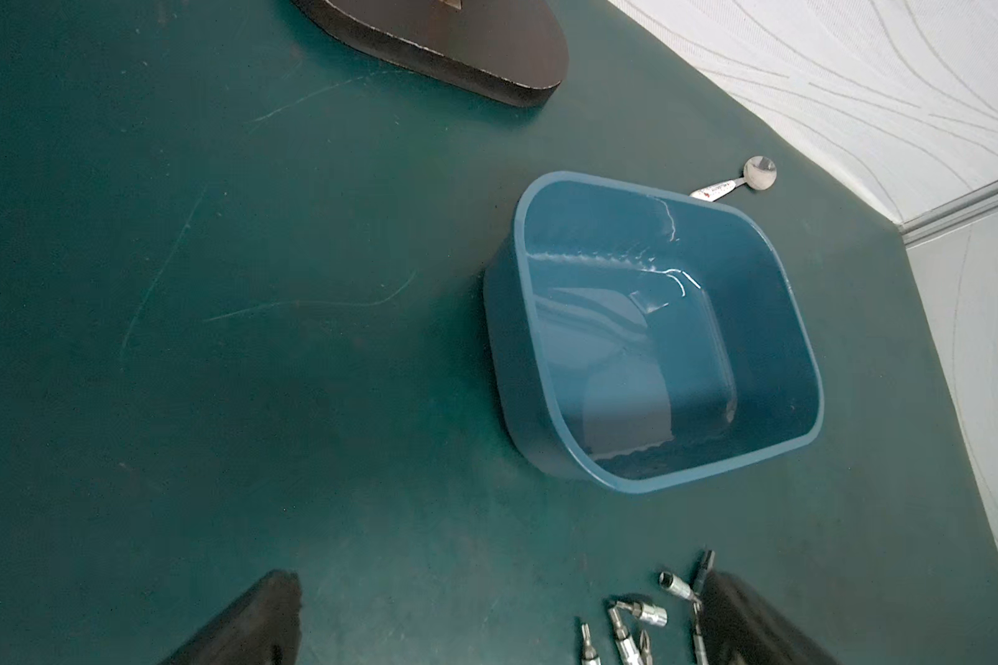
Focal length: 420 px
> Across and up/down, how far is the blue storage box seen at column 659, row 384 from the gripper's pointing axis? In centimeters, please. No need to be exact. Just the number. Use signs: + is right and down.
[12, 6]
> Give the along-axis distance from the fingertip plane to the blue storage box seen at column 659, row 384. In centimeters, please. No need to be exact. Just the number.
21
